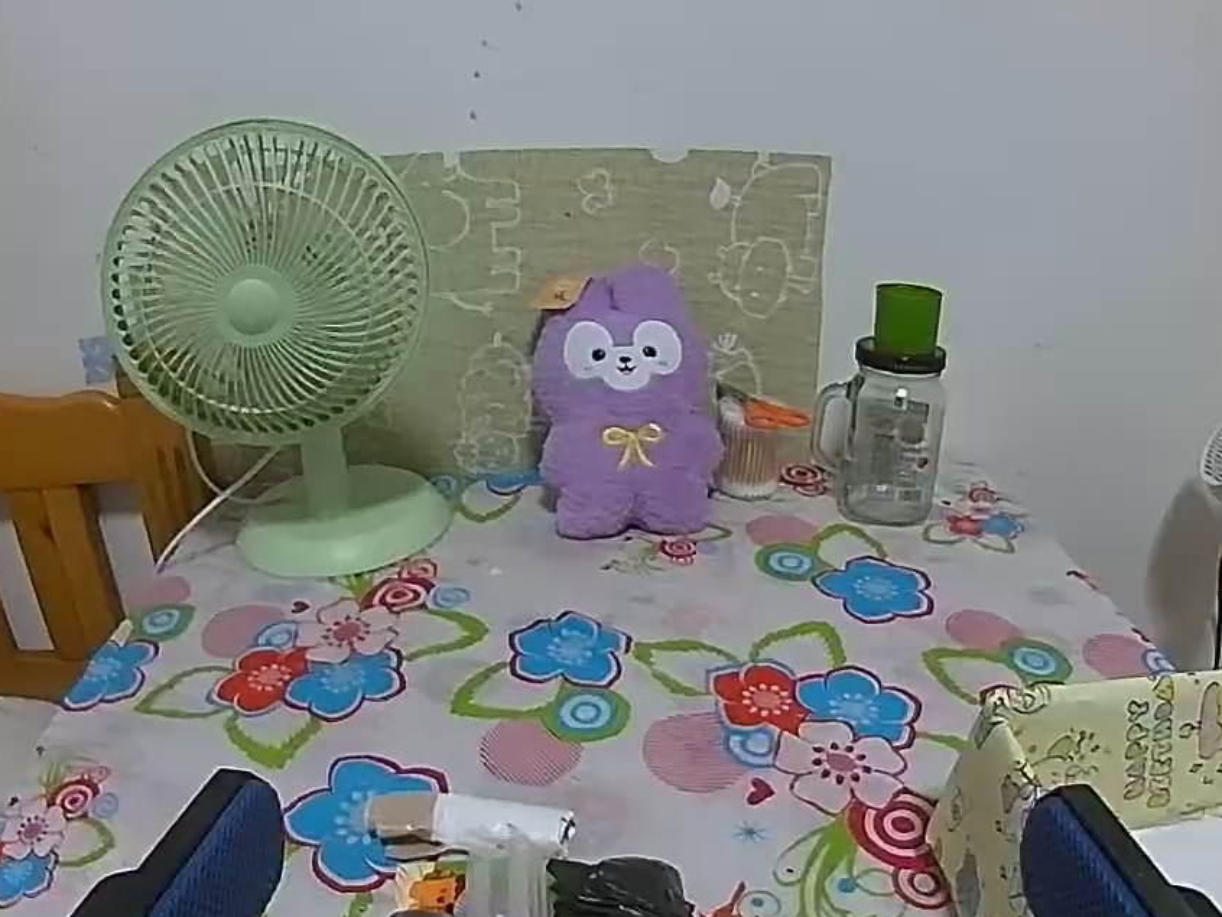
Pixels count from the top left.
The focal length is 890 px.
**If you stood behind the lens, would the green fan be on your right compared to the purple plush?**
No

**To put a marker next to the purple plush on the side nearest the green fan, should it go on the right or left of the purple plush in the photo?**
Left

